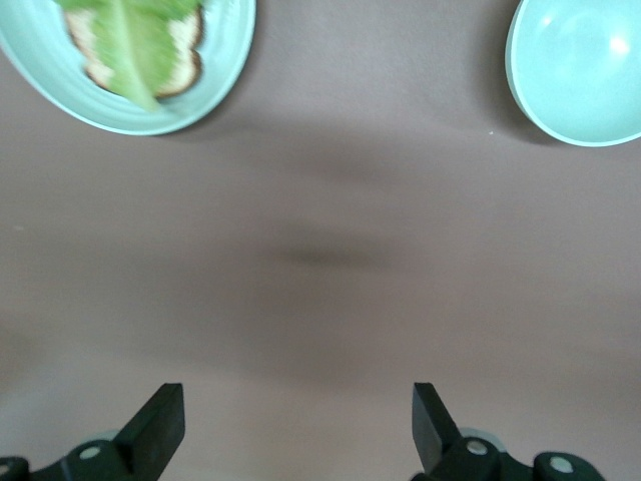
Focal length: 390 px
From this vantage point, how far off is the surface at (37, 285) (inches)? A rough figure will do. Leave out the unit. 16
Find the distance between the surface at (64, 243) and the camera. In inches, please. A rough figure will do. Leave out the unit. 15
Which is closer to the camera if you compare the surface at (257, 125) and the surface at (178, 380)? surface at (257, 125)
